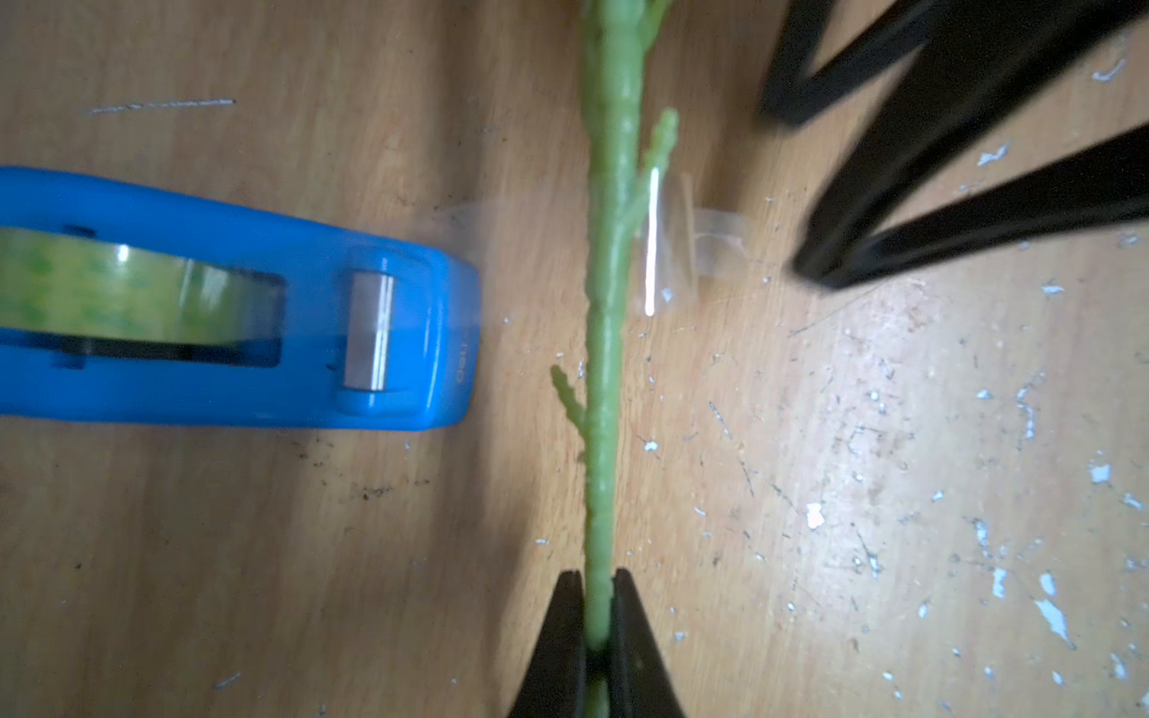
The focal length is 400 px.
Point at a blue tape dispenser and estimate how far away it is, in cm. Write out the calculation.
Pixel: (185, 310)
Endpoints: (232, 425), (241, 208)
Apparent size = √((241 - 232)² + (425 - 208)²) = 217 px
Actual size ≈ 4.9 cm
Depth = focal length · actual size / apparent size = 400 · 4.9 / 217 = 9.0 cm
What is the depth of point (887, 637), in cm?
13.1
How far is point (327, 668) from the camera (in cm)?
13.4
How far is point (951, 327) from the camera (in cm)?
13.1
